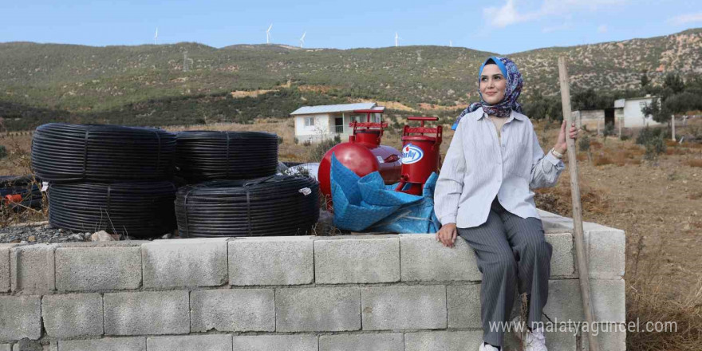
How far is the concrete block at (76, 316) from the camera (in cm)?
358.2
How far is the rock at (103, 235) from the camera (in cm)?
403.1
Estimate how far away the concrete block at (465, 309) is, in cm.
351.4
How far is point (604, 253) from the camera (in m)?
3.461
